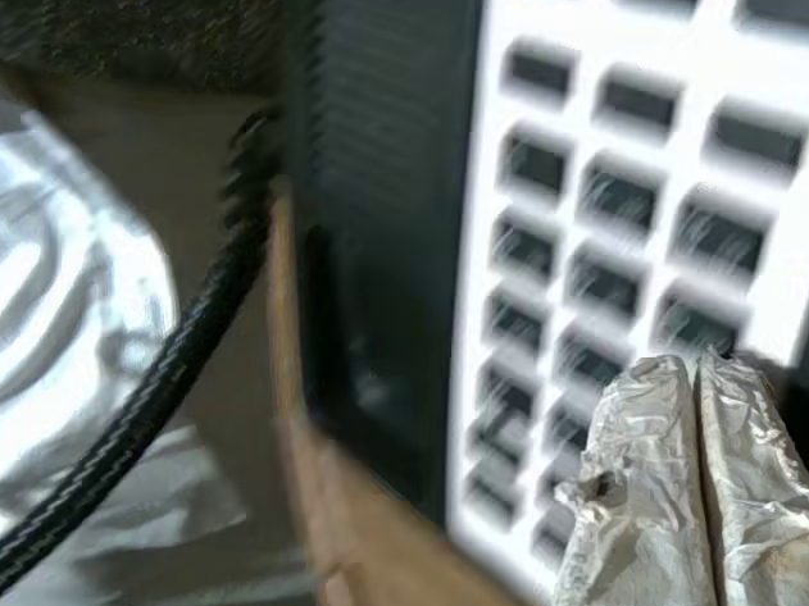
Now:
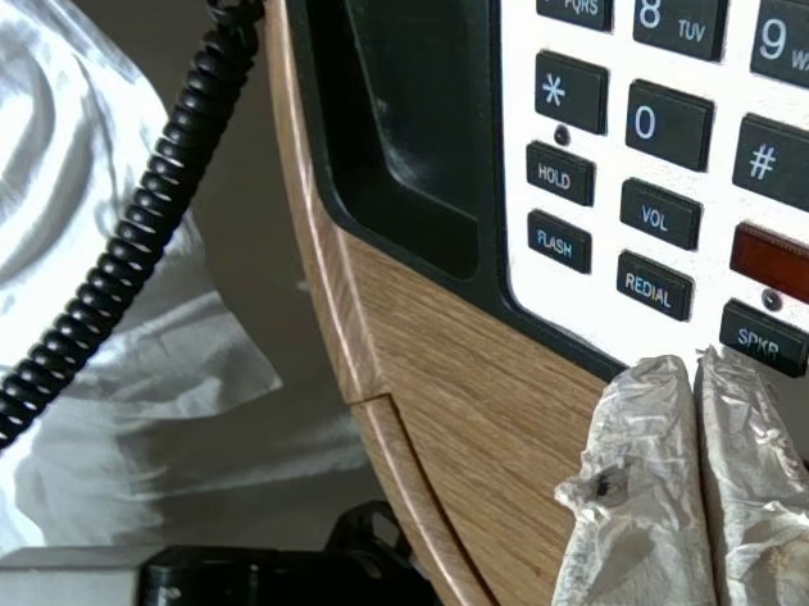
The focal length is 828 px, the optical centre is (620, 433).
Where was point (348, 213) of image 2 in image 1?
[331, 426]
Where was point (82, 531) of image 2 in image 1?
out of view
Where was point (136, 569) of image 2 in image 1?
out of view
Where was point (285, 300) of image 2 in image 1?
[257, 437]
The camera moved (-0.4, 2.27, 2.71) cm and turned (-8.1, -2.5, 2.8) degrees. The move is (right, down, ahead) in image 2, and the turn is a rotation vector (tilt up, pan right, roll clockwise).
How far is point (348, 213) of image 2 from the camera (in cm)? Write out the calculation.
Match in image 1: (331, 426)
Lens distortion: small
Corrected for the turn = (331, 426) rotated by (8.1, 2.5, -2.8) degrees = (365, 322)
Disparity in y = 322 - 213 = 109 px
Pixels from centre = 322 - 433 = -111 px
Depth = (focal length * move down - pixels from centre * move ahead) / disparity = (828 * 2.27 - (-111) * 2.71) / 109 = (1879.56 - (-300.81)) / 109 = 2180.37 / 109 = 20.0 cm
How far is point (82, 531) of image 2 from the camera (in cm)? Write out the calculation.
Match in image 1: out of view, so can't triangulate
Depth by eye: about 61.9 cm
